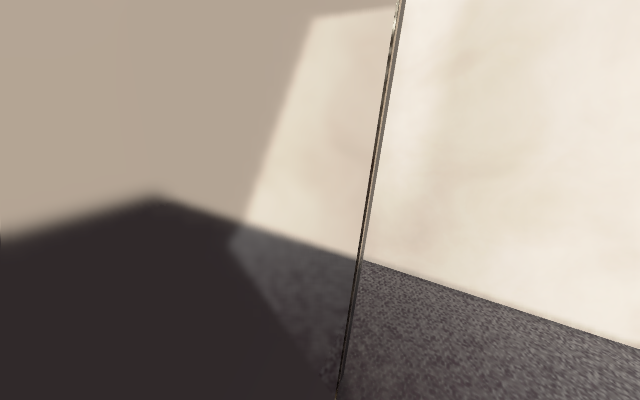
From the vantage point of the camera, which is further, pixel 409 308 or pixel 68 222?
pixel 409 308

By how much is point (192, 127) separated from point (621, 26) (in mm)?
1229

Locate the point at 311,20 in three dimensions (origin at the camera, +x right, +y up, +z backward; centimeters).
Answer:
(-0.6, 12.7, -17.9)

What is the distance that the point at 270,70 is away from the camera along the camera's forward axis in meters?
0.152

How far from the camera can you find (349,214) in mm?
390

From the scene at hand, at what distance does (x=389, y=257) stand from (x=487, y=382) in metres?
0.596

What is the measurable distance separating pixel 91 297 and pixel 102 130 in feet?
0.197

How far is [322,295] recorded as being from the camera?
357 millimetres

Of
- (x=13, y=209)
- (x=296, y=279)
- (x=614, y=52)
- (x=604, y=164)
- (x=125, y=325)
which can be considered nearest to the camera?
(x=13, y=209)

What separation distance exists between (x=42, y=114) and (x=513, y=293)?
1426mm

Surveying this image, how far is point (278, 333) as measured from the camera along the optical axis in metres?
0.249

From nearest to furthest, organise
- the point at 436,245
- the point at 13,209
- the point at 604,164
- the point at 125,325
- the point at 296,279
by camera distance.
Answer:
the point at 13,209, the point at 125,325, the point at 296,279, the point at 604,164, the point at 436,245

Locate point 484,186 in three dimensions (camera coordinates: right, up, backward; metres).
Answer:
(0.660, 0.054, -1.014)

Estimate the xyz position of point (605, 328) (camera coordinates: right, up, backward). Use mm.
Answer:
(1106, -498, -979)

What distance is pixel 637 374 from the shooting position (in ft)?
2.800

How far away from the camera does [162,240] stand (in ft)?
0.369

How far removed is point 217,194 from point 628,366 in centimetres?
147.2

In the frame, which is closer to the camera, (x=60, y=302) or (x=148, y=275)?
(x=60, y=302)

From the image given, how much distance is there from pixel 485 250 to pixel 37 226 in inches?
51.14

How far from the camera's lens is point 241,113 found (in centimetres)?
13.8

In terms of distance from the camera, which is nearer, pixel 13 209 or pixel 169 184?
pixel 13 209

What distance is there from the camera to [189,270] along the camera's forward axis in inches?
5.12

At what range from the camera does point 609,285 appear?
934 mm
